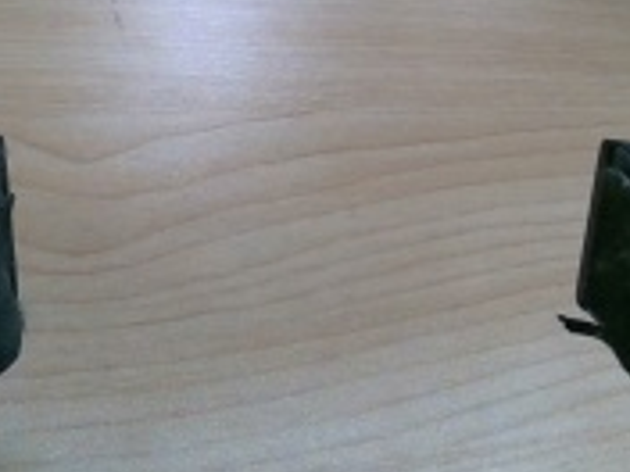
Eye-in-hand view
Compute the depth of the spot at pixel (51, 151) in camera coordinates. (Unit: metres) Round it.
0.16 metres
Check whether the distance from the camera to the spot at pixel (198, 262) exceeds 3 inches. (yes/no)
Yes
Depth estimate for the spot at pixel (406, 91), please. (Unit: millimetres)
208 millimetres
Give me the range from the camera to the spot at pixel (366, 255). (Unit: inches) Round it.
7 inches
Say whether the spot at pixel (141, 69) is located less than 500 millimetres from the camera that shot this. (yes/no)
Yes
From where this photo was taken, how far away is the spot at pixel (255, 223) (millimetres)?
164 millimetres
